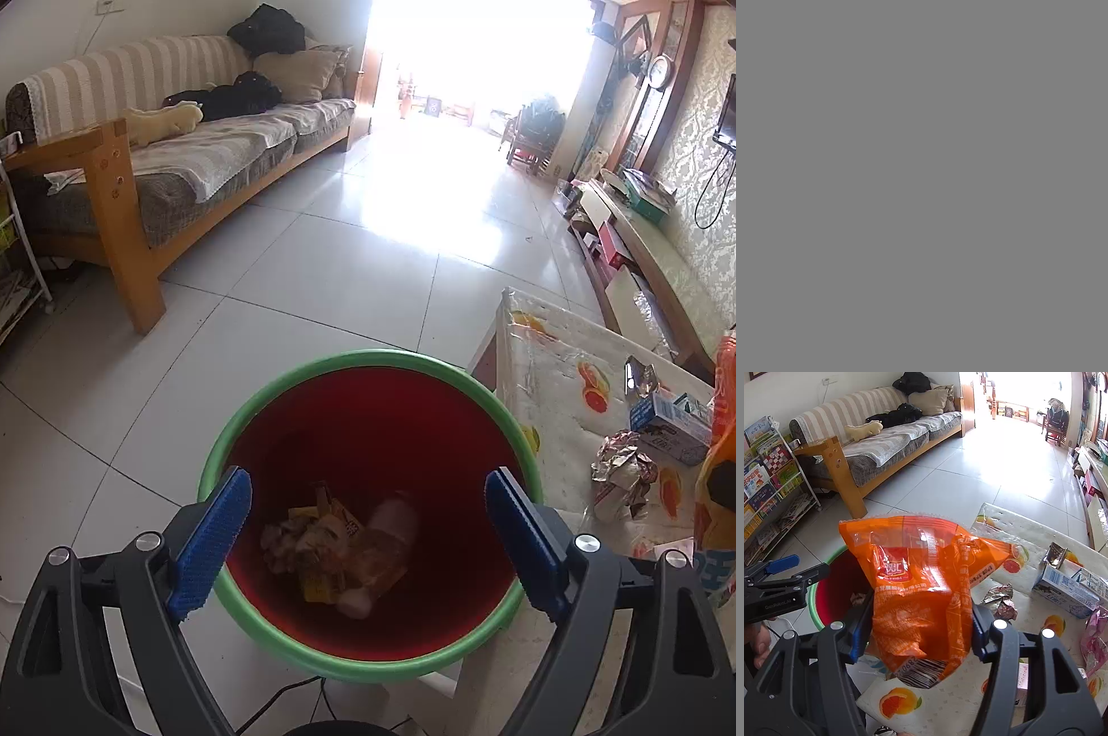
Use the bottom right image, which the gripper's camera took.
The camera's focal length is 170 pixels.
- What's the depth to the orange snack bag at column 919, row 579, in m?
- 0.089 m
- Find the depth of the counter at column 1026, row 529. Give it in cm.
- 36.9 cm
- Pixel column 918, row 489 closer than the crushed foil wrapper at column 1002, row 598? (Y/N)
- N
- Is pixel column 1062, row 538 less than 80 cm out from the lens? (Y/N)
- Y
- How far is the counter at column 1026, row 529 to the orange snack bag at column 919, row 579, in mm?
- 383 mm
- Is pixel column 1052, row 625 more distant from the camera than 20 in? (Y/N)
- N
